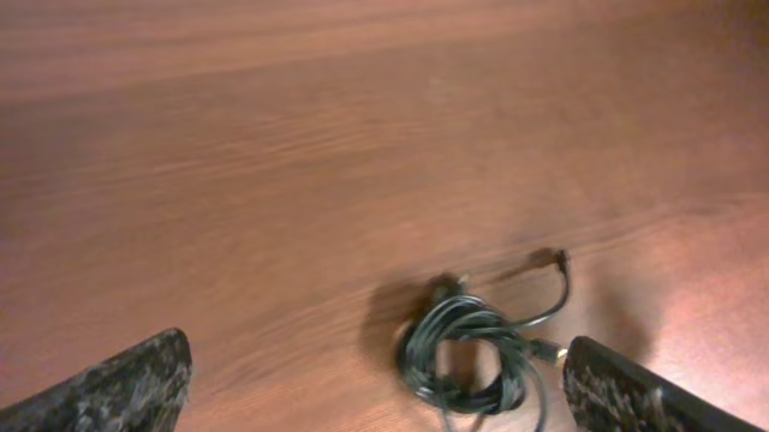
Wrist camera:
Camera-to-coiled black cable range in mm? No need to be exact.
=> Around 317mm.
